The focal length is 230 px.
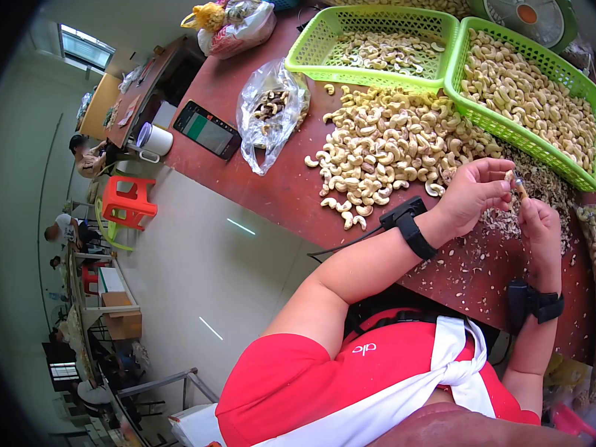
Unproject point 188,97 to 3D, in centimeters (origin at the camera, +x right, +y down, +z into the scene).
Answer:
(-42.2, -46.9, 69.7)

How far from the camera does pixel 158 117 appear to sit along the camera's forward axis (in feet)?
4.338

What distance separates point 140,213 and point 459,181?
1922 mm

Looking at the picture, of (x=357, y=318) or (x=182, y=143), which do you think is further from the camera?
(x=182, y=143)

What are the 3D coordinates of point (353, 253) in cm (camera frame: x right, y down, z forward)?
(7.4, 3.9, 29.6)

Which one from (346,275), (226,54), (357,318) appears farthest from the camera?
(226,54)

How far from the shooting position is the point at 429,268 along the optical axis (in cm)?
29.6

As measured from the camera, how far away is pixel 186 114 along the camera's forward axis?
425 millimetres

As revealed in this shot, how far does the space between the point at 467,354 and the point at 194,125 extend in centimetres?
63.1

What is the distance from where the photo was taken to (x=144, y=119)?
147.3cm

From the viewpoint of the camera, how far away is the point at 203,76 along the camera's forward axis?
2.288 feet

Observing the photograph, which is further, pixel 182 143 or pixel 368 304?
pixel 182 143

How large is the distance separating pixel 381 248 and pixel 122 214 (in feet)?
7.253

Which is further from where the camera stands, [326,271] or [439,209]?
[326,271]

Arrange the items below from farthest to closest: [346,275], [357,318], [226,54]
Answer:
[226,54] → [357,318] → [346,275]

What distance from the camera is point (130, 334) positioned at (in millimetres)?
1426

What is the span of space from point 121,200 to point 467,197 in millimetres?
1885

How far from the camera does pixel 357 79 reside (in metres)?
0.367

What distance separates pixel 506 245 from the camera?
0.776 ft

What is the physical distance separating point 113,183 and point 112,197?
15.5 centimetres

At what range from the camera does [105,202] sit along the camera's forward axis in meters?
1.247

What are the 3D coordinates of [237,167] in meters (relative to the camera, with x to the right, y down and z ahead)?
(-0.142, -0.129, 0.510)

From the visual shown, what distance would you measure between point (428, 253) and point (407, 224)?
46 millimetres
